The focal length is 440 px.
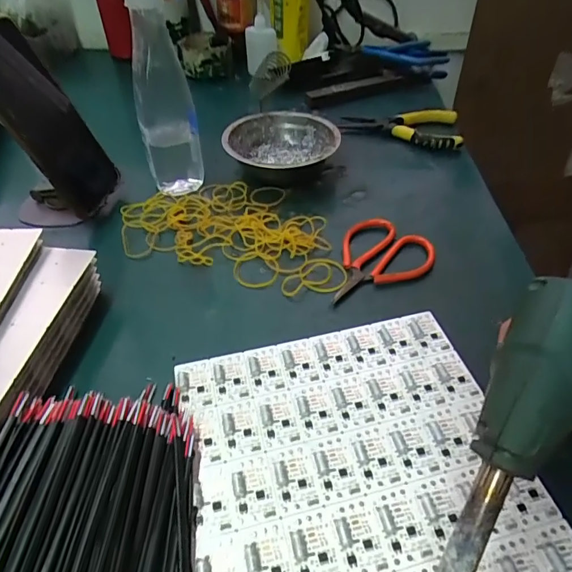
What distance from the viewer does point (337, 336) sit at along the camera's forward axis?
345 millimetres

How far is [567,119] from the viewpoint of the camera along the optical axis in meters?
0.81

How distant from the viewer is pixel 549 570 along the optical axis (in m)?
0.23

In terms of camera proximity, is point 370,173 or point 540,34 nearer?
point 370,173

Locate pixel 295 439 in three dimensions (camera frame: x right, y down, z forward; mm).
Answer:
(6, 99, 287)

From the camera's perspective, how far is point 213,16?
650 millimetres

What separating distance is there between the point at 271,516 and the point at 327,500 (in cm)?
3.4

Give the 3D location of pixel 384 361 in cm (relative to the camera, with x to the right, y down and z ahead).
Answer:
(7.3, 5.5, 32.7)

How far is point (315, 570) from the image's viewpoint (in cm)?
23.4

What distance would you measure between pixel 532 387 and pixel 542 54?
27.52 inches

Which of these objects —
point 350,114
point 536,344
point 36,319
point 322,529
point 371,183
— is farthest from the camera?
point 350,114

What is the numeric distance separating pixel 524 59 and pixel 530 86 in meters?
0.05

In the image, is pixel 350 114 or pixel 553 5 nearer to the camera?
pixel 350 114

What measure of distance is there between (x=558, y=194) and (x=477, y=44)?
1.069ft

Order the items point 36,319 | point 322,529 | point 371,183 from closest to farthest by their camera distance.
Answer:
point 322,529
point 36,319
point 371,183

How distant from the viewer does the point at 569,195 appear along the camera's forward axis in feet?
2.69

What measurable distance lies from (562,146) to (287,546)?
899mm

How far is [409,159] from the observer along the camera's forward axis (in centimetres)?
51.0

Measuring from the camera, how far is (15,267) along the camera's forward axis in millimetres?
334

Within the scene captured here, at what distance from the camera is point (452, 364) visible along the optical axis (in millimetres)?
323

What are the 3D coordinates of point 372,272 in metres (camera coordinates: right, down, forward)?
(0.076, -0.012, 0.386)

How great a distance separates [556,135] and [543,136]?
0.03 meters

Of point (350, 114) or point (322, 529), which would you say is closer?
point (322, 529)
